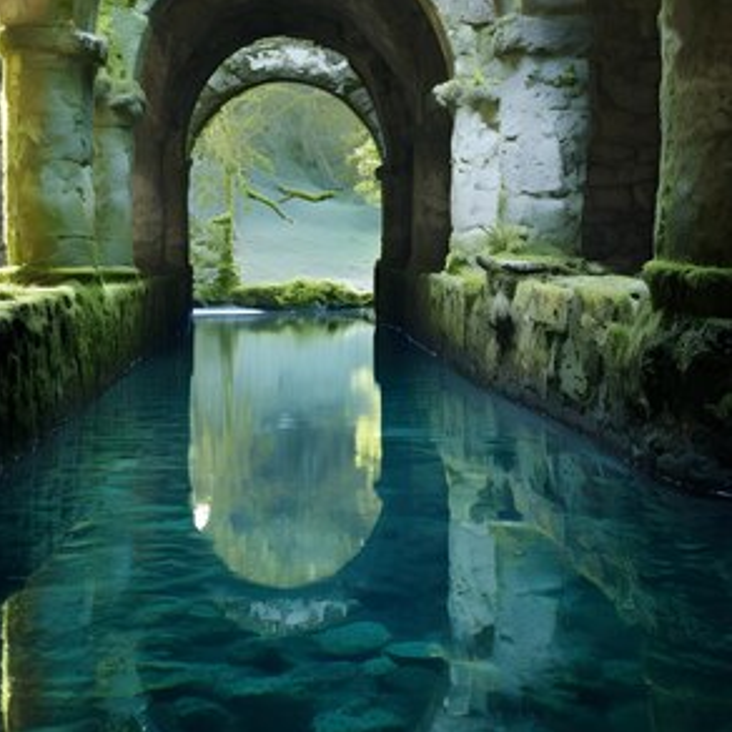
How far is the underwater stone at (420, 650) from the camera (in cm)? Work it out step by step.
Endpoints: (386, 651), (446, 651)
Actual size ≈ 14.9 cm
Size in pixels = 446 - 386 = 60 px
Focal length ≈ 1280 px
Distance = focal length × actual size / size in pixels = 1280 × 14.9 / 60 = 317.9 cm
